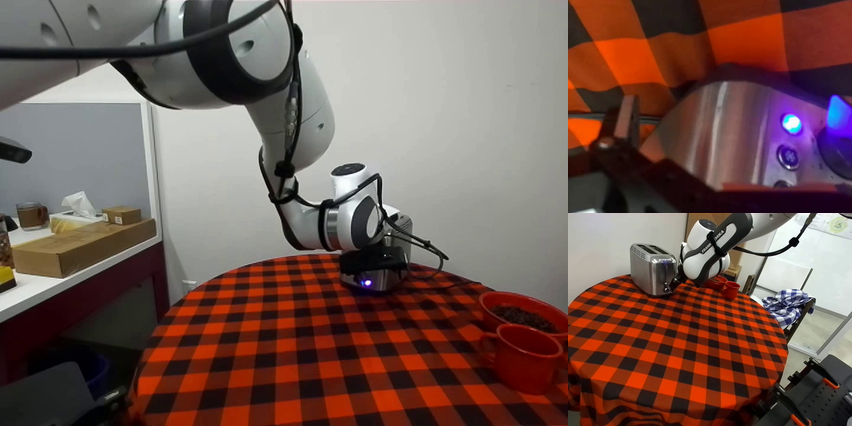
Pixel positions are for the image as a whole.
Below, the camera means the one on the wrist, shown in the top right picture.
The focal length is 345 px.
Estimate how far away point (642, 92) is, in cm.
24.0
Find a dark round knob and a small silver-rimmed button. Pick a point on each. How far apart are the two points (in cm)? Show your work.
Dark round knob: at (831, 158), depth ≈ 15.3 cm
Small silver-rimmed button: at (789, 157), depth ≈ 15.2 cm
Difference across the image ≈ 1.9 cm
Depth difference = 15.3 - 15.2 = 0.1 cm
Distance = sqrt(difference across the image^2 + depth difference^2) = sqrt(1.9^2 + 0.1^2) = 1.9 cm
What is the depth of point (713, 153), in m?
0.157
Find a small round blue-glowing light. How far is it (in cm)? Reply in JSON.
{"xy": [792, 124], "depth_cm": 16.2}
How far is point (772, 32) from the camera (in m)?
0.178
